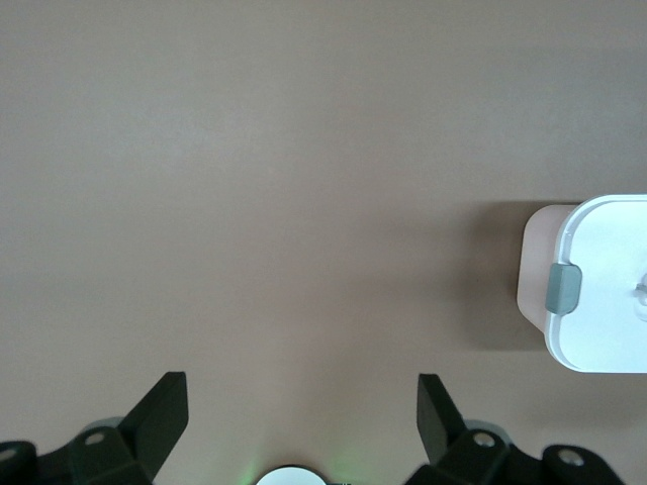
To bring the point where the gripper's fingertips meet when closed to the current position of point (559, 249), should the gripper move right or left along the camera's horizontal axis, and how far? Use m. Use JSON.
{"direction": "right", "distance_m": 0.306}

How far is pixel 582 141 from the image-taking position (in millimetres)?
614

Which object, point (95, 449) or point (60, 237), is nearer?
point (95, 449)

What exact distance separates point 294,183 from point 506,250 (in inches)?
14.31

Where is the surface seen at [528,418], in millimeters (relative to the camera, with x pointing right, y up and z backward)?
(364, -311, -702)

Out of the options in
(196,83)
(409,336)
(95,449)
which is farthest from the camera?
(409,336)

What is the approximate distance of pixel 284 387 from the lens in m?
0.68

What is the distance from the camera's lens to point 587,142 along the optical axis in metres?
0.61

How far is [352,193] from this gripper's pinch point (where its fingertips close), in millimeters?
480

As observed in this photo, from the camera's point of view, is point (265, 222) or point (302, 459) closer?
point (265, 222)

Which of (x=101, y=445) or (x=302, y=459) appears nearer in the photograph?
(x=101, y=445)

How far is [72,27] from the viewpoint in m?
0.56

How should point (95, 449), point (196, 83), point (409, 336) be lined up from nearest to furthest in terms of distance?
1. point (95, 449)
2. point (196, 83)
3. point (409, 336)

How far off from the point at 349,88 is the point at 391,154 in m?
0.12

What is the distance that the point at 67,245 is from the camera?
62.0cm

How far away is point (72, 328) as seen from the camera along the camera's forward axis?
0.65 m

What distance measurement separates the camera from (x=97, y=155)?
0.60 m

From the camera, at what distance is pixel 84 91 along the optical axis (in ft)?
1.90

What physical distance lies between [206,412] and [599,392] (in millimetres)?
701

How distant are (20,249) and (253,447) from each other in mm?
509

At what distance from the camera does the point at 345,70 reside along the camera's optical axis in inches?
23.01

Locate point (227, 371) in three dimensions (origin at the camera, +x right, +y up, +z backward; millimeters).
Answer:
(-169, -213, -668)

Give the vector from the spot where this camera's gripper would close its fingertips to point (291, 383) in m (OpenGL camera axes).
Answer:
(-0.050, -0.174, -0.511)

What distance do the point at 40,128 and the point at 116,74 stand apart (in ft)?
0.47

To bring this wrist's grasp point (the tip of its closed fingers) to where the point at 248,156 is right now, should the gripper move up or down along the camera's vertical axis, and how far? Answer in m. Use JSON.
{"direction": "up", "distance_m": 0.202}

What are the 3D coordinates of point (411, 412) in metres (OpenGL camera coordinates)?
(0.151, -0.295, -0.693)

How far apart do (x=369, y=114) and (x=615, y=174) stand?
40.9cm
